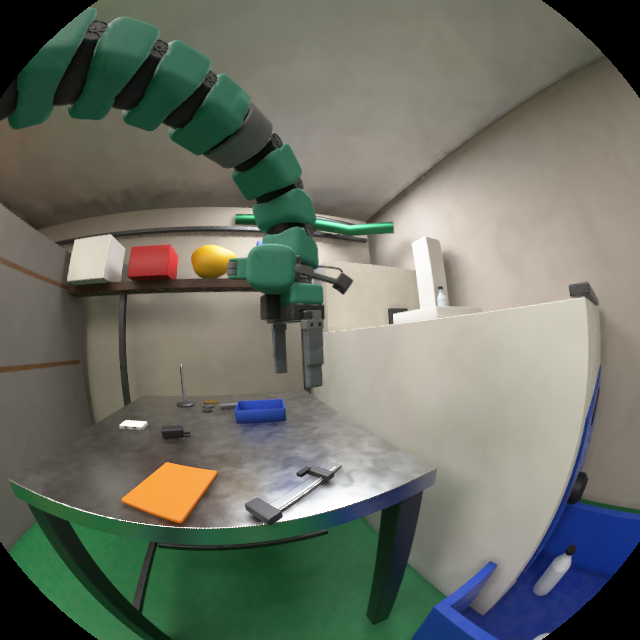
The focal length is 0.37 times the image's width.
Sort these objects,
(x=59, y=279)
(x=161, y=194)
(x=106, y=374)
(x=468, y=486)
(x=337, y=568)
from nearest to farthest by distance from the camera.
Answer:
(x=468, y=486) < (x=337, y=568) < (x=59, y=279) < (x=106, y=374) < (x=161, y=194)

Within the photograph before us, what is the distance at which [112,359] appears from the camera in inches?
61.90

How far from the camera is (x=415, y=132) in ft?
4.405

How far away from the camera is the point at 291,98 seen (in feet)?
3.475

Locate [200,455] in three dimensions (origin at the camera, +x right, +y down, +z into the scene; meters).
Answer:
(-0.301, 0.342, 0.470)

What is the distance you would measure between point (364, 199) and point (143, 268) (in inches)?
92.39

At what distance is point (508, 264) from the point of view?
48.01 inches

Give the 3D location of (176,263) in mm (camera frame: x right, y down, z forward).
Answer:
(-1169, -460, 1627)

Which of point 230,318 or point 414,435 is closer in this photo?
point 414,435

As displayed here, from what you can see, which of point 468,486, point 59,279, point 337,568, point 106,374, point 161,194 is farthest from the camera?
point 161,194

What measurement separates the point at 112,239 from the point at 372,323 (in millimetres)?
2243

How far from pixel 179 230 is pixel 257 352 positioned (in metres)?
1.404

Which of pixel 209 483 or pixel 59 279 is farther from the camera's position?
pixel 59 279

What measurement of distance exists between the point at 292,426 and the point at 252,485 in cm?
35.1

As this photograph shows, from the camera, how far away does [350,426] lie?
69.3cm

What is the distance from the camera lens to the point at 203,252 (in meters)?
1.539

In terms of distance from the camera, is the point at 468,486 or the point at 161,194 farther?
the point at 161,194

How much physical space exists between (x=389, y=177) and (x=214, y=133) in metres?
2.351

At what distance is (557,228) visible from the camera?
817 millimetres

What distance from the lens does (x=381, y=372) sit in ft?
3.277

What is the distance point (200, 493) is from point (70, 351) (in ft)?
6.906

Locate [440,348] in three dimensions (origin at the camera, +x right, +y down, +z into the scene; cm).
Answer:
(38.6, 9.1, 68.1)

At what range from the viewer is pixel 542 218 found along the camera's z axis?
90.4cm
